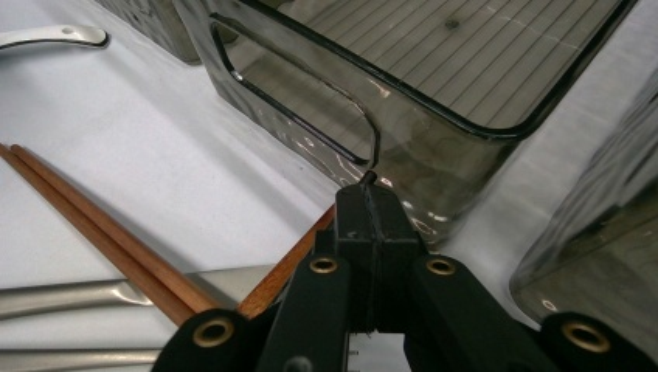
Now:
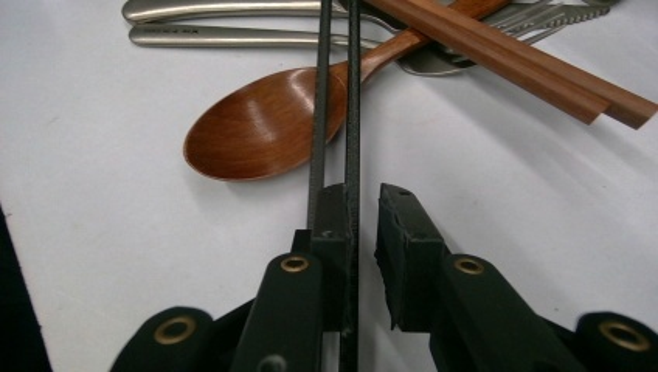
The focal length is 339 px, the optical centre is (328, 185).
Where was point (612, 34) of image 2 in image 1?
hidden
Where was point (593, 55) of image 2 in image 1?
hidden
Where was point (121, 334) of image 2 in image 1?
out of view
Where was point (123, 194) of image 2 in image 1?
out of view
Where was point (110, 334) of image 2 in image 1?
out of view
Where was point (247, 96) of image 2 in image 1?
out of view
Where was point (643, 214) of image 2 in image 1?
out of view
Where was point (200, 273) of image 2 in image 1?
out of view
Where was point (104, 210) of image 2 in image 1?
out of view
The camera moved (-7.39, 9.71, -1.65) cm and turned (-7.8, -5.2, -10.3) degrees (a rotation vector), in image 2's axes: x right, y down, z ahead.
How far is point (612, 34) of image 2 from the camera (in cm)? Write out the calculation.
Same point in image 1: hidden, so can't triangulate
Depth ~ 14.6 cm
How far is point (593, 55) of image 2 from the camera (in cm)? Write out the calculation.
Same point in image 1: hidden, so can't triangulate
Depth ~ 14.3 cm
